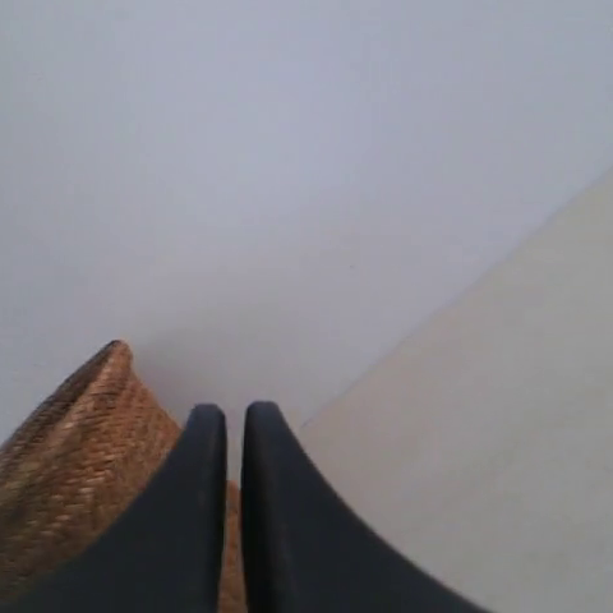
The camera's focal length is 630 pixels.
**Question:** Give the pixel coordinates of the wicker basket.
**Answer:** (47, 499)

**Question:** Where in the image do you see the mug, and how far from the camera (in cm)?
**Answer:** I can't spot any mug.

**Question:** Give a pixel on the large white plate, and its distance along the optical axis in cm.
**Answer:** I'd need a view that shows the large white plate, and this one doesn't.

